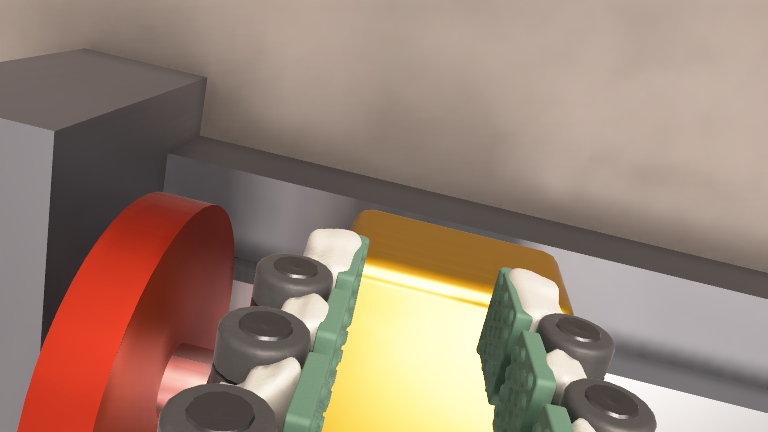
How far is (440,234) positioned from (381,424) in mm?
61

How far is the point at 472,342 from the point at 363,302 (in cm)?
3.2

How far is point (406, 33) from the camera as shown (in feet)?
0.917

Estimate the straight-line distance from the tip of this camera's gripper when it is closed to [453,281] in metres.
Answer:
0.050

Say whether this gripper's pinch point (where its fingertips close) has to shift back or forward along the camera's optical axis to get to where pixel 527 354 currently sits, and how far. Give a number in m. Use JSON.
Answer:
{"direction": "back", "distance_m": 0.021}

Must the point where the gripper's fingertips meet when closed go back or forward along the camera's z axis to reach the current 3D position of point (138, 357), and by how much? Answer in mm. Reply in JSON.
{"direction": "forward", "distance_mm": 23}

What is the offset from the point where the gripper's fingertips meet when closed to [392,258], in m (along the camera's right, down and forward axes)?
(-0.006, -0.012, 0.053)

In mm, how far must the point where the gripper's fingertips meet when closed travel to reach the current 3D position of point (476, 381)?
61

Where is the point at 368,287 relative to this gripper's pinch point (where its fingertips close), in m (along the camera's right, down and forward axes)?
(-0.013, -0.005, 0.049)

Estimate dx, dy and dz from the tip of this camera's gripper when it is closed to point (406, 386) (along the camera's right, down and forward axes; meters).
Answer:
(-0.002, 0.025, 0.057)

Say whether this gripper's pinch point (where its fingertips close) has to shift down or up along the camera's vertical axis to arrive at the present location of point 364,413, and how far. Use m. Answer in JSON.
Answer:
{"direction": "down", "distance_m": 0.034}

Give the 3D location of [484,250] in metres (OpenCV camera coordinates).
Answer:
(0.031, 0.011, 0.222)

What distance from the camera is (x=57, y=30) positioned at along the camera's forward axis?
295mm

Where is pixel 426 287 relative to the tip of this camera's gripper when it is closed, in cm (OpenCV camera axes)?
(0.3, -0.5, 4.8)

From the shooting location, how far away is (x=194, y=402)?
9.0 centimetres

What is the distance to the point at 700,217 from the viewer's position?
11.36 inches

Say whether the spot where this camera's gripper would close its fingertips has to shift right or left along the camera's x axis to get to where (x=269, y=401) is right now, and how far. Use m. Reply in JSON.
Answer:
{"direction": "left", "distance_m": 0.024}

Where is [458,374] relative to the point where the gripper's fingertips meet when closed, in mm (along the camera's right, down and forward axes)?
(13, 21, 54)

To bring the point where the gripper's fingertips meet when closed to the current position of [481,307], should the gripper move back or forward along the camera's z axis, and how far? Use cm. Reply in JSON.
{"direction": "forward", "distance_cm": 4.7}

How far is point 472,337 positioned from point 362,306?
32 mm
